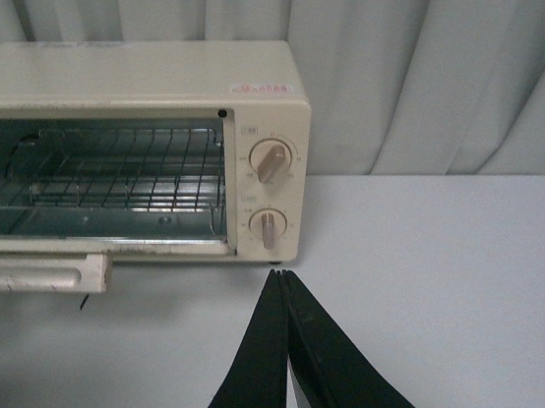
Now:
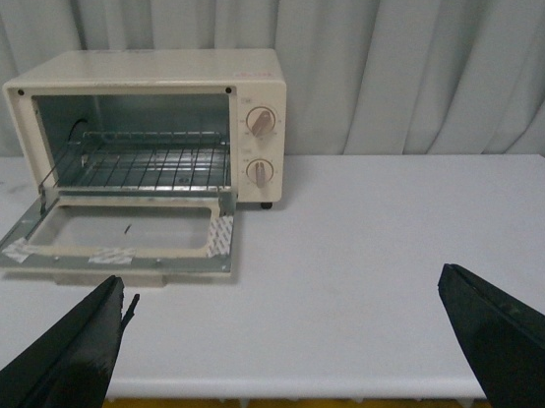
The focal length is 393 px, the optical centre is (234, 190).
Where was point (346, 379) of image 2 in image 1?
hidden
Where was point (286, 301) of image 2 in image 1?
hidden
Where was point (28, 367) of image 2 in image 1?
on the gripper
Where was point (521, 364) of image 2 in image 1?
on the gripper
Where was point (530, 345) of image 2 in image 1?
on the gripper
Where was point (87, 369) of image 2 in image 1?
on the gripper
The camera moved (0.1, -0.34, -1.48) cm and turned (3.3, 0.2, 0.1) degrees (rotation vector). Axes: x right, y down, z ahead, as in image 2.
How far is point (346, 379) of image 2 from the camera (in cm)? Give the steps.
In image 1: hidden, so can't triangulate
Depth ≈ 35.6 cm
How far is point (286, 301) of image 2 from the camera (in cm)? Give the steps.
In image 1: hidden, so can't triangulate
Depth ≈ 43.7 cm
